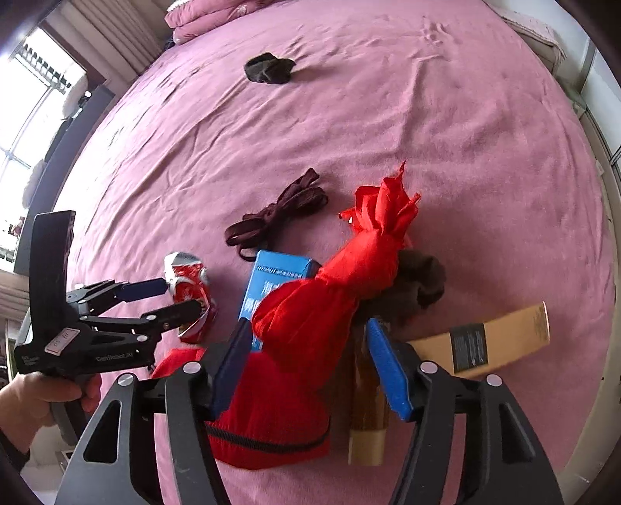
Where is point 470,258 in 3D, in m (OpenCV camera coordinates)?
(0.138, -0.002, 0.171)

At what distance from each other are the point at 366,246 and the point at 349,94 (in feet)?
0.81

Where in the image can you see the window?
(37,96)

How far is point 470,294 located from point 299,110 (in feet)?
0.96

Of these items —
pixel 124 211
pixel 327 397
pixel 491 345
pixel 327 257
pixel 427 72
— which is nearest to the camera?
pixel 491 345

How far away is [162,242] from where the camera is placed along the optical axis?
0.28m

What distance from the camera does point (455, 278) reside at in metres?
0.17

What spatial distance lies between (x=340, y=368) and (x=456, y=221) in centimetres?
16.1

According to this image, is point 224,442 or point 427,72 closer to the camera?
point 224,442

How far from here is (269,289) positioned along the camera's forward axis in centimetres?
16.6

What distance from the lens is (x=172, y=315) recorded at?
15.6 centimetres

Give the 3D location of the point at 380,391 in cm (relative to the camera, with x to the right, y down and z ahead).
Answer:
(5.0, 9.2, 14.4)

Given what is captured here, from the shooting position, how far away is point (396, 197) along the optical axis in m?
0.16

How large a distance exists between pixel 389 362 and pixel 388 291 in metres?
0.07

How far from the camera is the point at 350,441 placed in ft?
0.46

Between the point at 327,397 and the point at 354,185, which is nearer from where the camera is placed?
the point at 327,397

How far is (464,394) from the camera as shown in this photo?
0.06 metres

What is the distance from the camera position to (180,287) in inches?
8.37
